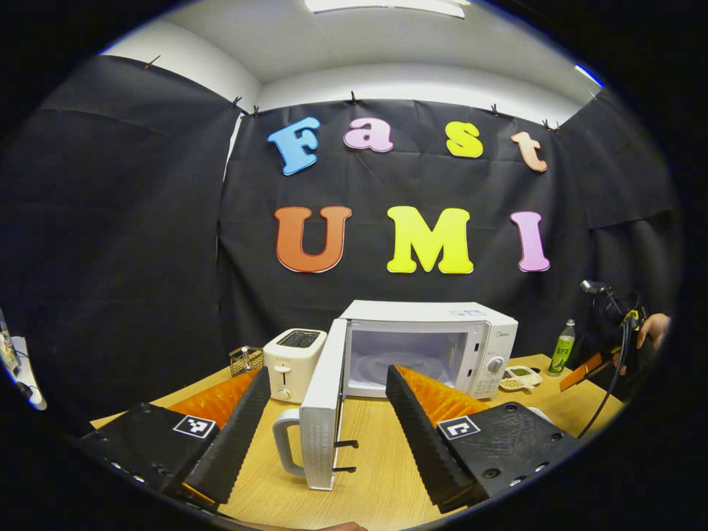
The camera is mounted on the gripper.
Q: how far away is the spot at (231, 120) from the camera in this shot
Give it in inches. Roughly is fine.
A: 33 in
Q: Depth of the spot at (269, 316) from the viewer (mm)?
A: 849 mm
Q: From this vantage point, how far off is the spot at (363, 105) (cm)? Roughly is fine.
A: 90 cm
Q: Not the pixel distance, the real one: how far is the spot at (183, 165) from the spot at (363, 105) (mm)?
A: 864 mm
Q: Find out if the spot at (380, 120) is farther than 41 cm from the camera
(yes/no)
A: yes
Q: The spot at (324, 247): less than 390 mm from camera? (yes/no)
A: no
